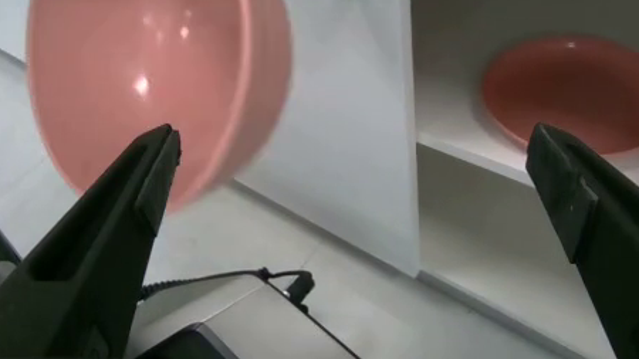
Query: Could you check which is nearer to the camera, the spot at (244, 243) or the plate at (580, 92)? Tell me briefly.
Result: The nearer one is the plate at (580, 92).
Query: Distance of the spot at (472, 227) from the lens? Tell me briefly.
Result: Close to 0.700 m.
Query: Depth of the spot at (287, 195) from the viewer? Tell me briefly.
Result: Its depth is about 0.748 m.
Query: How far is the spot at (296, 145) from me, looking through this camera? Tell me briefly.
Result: 0.593 m, roughly.
